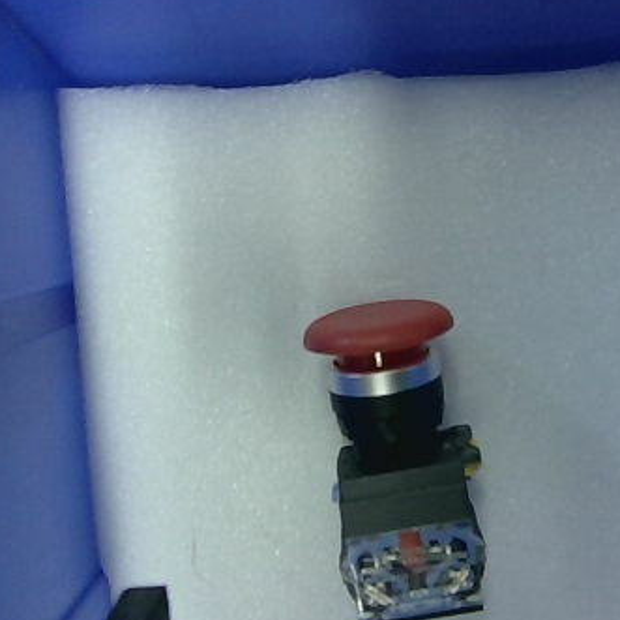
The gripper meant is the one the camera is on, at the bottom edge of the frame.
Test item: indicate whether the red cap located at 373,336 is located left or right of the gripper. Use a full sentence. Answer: Aligning the TCP with the red cap located at 373,336 requires a shift to the left.
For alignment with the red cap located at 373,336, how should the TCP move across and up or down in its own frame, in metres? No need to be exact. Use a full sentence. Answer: To line the gripper up with the red cap located at 373,336 in its own frame, it should move 0.01 m left and 0.04 m up.
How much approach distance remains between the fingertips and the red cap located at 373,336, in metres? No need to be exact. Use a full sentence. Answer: Depth-wise, along the approach, the red cap located at 373,336 lies in front of the fingers by 0.05 m.
